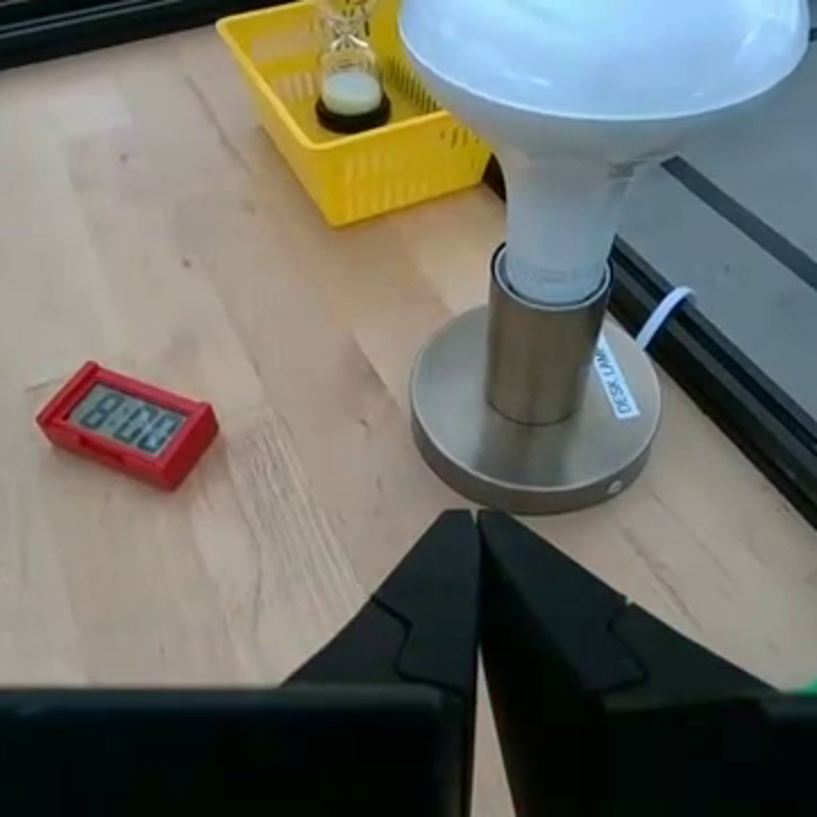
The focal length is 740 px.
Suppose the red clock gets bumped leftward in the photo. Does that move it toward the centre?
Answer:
no
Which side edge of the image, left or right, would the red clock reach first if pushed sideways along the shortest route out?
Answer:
left
